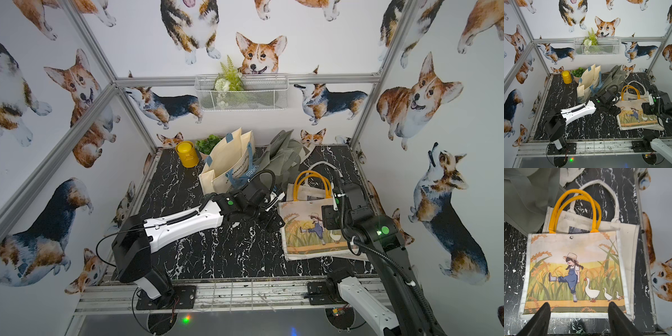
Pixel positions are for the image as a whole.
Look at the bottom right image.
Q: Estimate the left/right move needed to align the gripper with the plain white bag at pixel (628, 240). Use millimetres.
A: 179 to the right
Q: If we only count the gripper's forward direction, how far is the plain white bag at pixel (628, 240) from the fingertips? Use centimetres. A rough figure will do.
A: 27
